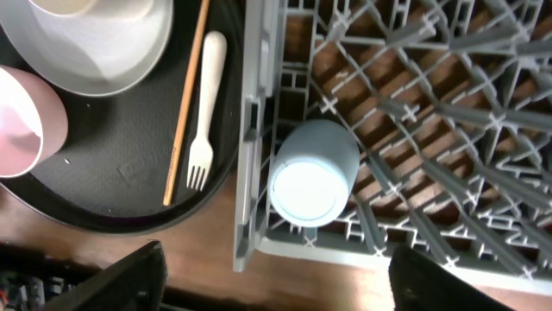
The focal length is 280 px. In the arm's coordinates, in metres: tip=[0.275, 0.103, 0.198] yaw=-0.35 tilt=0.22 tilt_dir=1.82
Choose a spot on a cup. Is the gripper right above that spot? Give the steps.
Cup: pixel (316, 161)
Where the gripper would land: (292, 171)
Error right in the picture ≈ 0.017 m
Error up in the picture ≈ 0.007 m
Picture right, in the arm's axes = (cos(yaw), sin(yaw)) = (cos(-0.35), sin(-0.35)) = (0.939, -0.343)
Picture up, in the arm's axes = (-sin(yaw), cos(yaw)) = (0.343, 0.939)
Move = error right × picture right + error up × picture up = 0.017 × (0.939, -0.343) + 0.007 × (0.343, 0.939) = (0.018, 0.001) m
Goal = tip + move = (0.275, 0.103) + (0.018, 0.001) = (0.293, 0.104) m
Length of the move = √(0.018² + 0.001²) = 0.018 m
Lined up (within 0.02 m)? 0.018 < 0.02, so yes
